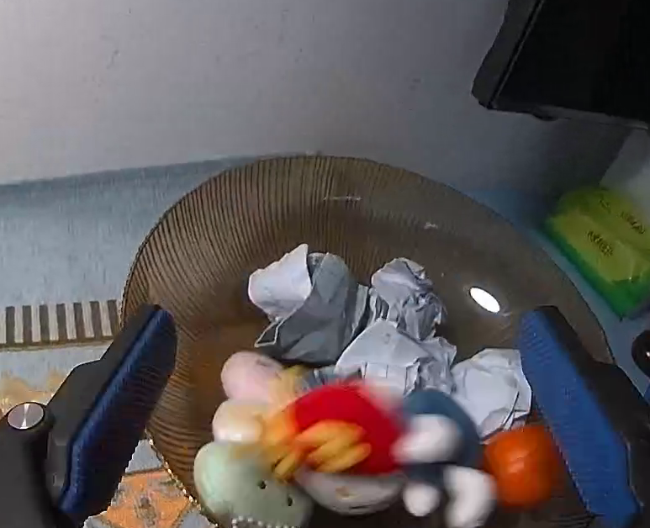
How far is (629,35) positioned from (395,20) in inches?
6.21

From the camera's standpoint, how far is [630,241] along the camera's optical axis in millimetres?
427

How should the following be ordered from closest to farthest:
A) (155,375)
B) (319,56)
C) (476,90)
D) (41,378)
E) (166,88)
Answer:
1. (155,375)
2. (41,378)
3. (476,90)
4. (166,88)
5. (319,56)

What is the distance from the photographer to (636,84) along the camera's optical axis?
29.4cm

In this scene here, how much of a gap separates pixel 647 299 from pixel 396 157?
278 millimetres

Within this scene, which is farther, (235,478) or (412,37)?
(412,37)

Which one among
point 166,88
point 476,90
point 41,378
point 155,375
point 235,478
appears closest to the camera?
point 155,375

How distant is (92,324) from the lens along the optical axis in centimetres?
27.8

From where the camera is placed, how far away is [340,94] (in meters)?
0.350

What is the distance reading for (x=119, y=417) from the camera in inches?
3.48

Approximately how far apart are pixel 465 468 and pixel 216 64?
26.0 cm

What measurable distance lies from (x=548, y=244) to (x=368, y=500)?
1.221ft

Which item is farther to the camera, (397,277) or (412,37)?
(412,37)

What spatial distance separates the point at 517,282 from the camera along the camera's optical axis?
0.329m

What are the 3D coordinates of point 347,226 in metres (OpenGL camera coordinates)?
(0.015, 0.025, -0.342)

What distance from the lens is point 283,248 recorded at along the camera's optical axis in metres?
0.326

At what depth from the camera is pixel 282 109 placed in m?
0.339

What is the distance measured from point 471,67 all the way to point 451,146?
0.263 ft

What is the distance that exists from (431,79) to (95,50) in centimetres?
24.6

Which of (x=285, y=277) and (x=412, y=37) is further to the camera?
(x=412, y=37)

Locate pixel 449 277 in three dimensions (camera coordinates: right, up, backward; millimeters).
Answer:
(83, -10, -340)

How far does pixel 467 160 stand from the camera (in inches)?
18.27

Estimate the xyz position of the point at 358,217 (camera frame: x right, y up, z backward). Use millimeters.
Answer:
(22, 31, -343)
